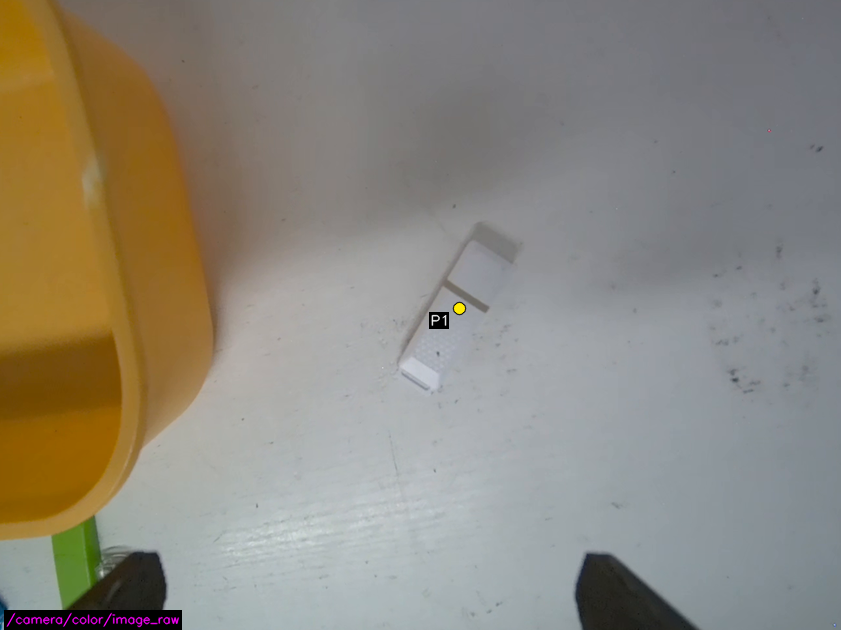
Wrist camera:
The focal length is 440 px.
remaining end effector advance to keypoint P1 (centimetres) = 8
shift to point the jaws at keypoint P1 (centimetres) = 4 to the right, 2 up
